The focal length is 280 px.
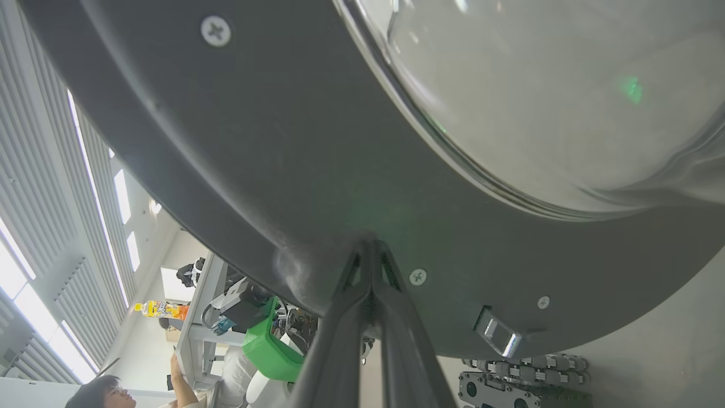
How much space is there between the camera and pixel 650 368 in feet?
1.21

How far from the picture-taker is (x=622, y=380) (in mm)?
386

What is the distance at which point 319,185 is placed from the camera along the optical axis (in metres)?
0.11

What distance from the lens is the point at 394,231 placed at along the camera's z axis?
0.379ft

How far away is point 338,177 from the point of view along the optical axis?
10.6 centimetres
